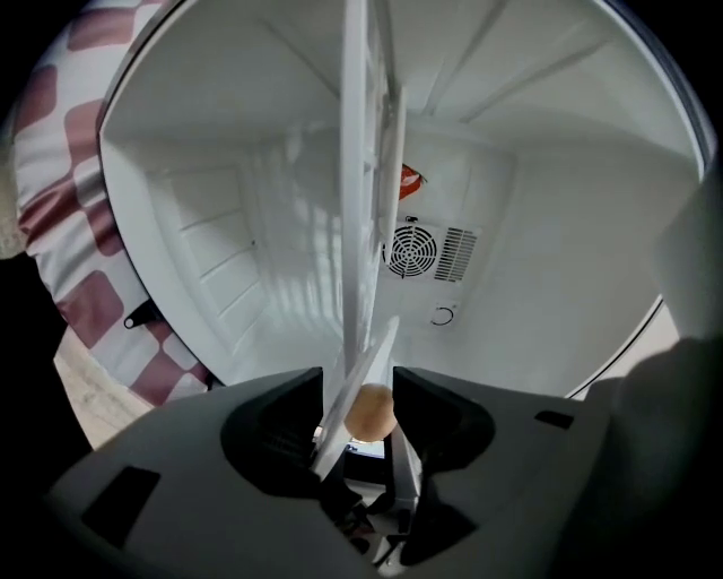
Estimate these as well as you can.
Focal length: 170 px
**Question:** Find the real distance, not the image one, between the spot at pixel (260, 249) and the spot at pixel (452, 243). [cm]
**Answer:** 31.2cm

**Question:** Guess how far the spot at pixel (240, 361) is from the lens. [cm]
**Answer:** 24.2cm

**Question:** What's the z-distance of the spot at pixel (328, 320) from the camera, in cm?
**Answer:** 35.7cm

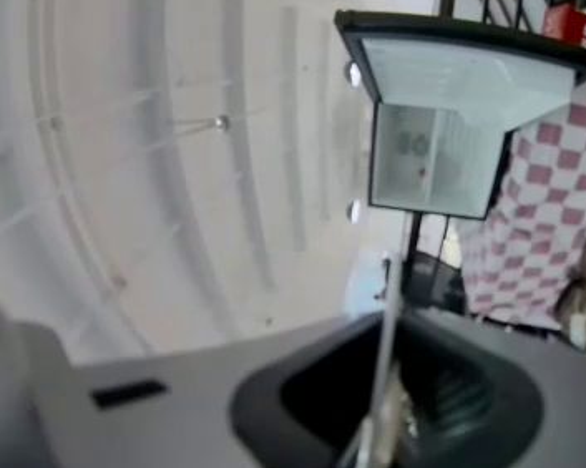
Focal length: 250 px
**Question:** Find the real distance, not the image one, between the spot at pixel (581, 223) and the spot at pixel (523, 236). [cm]
**Answer:** 22.8cm

**Question:** Guess how far the spot at pixel (463, 131) is from the lens. [cm]
**Answer:** 74.6cm

**Question:** What's the z-distance of the spot at pixel (450, 29) from the camera, in cm?
**Answer:** 22.5cm

